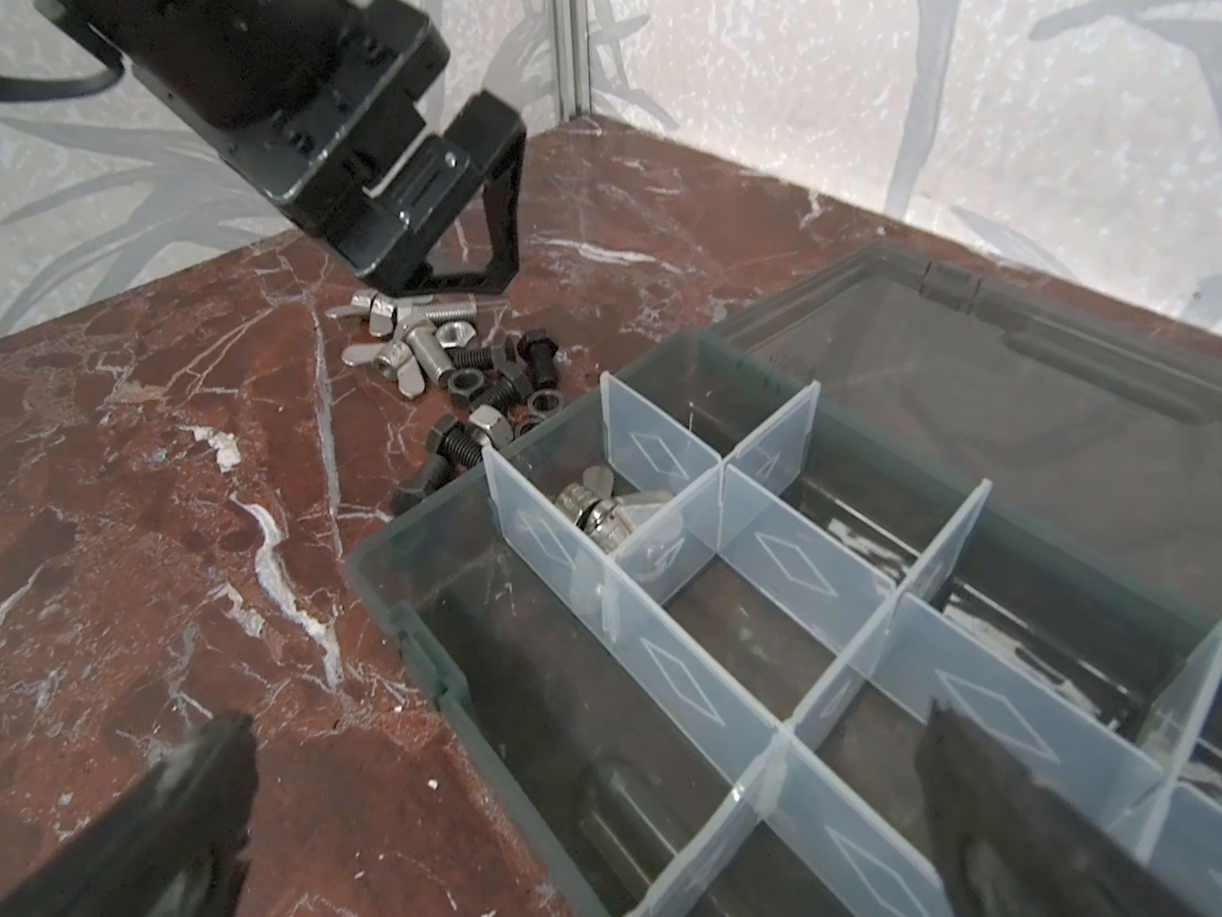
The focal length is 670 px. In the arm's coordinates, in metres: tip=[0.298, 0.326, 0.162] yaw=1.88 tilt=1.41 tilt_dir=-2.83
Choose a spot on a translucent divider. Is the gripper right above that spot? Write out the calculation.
Translucent divider: at (653, 450)
Going straight down, the gripper lands: below the image
Error right in the image ≈ 0.030 m
Error up in the image ≈ 0.172 m
Image right, in the arm's axes = (cos(yaw), sin(yaw)) = (cos(1.88), sin(1.88)) = (-0.304, 0.953)
Image up, in the arm's axes = (-sin(yaw), cos(yaw)) = (-0.953, -0.304)
Move = error right × image right + error up × image up = 0.030 × (-0.304, 0.953) + 0.172 × (-0.953, -0.304) = (-0.173, -0.024) m
New position = tip + move = (0.298, 0.326) + (-0.173, -0.024) = (0.125, 0.302) m
Distance to move = √((-0.173)² + (-0.024)²) = 0.175 m
Lined up (within 0.02 m)? 0.175 ≥ 0.02, so no
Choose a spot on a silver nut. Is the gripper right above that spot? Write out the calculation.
Silver nut: at (488, 421)
Going straight down, the gripper lands: below the image
Error right in the image ≈ -0.049 m
Error up in the image ≈ 0.210 m
Image right, in the arm's axes = (cos(yaw), sin(yaw)) = (cos(1.88), sin(1.88)) = (-0.304, 0.953)
Image up, in the arm's axes = (-sin(yaw), cos(yaw)) = (-0.953, -0.304)
Move = error right × image right + error up × image up = -0.049 × (-0.304, 0.953) + 0.210 × (-0.953, -0.304) = (-0.185, -0.111) m
New position = tip + move = (0.298, 0.326) + (-0.185, -0.111) = (0.113, 0.215) m
Distance to move = √((-0.185)² + (-0.111)²) = 0.216 m
Lined up (within 0.02 m)? 0.216 ≥ 0.02, so no
